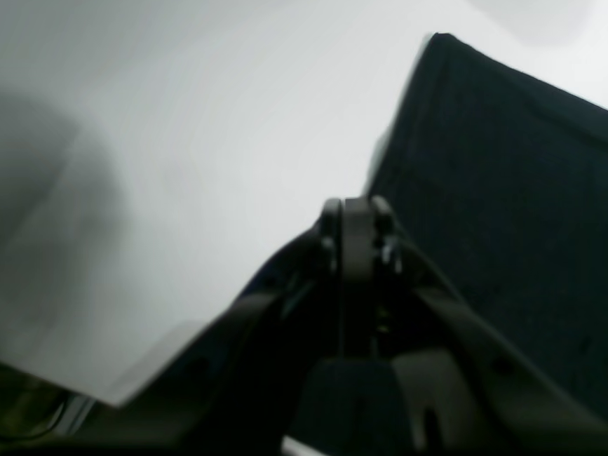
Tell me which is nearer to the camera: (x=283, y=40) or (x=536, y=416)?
(x=536, y=416)

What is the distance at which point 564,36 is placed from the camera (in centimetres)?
32.0

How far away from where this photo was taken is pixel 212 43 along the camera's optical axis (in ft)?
1.005

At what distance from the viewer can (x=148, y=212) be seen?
10.74 inches

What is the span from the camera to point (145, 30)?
1.010 feet

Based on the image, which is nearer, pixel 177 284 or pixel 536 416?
pixel 536 416

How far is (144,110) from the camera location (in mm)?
291

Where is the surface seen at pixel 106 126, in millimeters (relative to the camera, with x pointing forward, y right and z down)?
(286, -137, -71)

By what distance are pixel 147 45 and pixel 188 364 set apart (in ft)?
0.997

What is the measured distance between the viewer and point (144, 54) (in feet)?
0.992

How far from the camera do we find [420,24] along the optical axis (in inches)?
12.53

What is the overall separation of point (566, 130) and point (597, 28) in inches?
4.72

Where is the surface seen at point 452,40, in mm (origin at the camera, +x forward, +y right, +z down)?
(311, 127, -161)

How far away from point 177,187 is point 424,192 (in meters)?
0.179

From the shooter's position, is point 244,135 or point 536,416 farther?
point 244,135

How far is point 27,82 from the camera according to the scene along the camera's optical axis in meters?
0.290

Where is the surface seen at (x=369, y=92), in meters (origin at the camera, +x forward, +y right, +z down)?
(0.298, 0.052, -0.108)

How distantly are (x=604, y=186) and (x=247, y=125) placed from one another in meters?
0.291

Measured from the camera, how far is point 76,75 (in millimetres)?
294

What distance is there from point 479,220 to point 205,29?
0.859 ft
